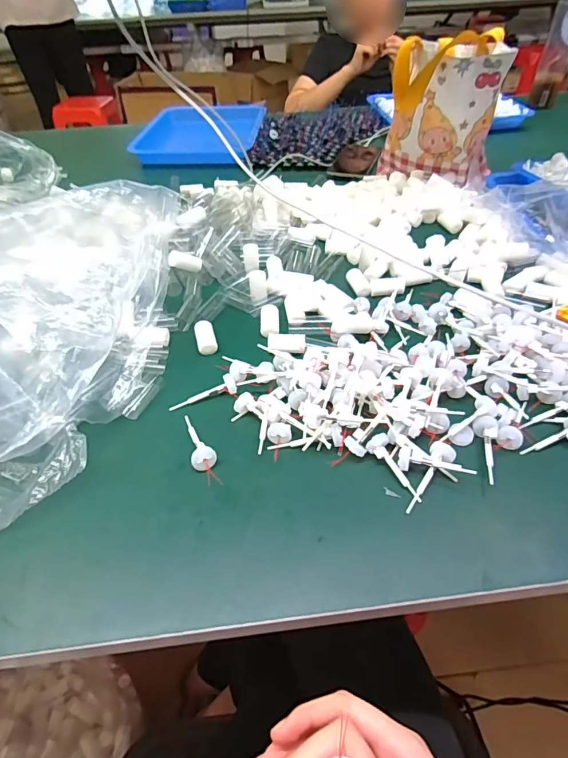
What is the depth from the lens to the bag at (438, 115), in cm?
71.6
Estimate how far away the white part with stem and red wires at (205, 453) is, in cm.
39.4
